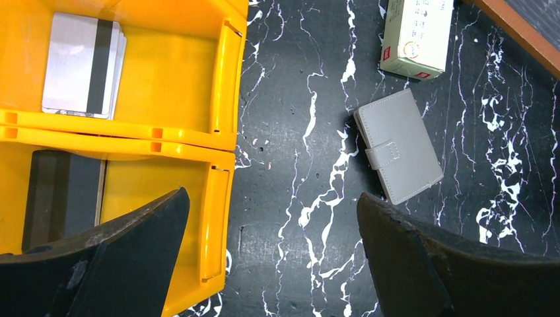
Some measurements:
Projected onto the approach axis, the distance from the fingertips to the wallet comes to 10.8 cm.
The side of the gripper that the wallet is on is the right.
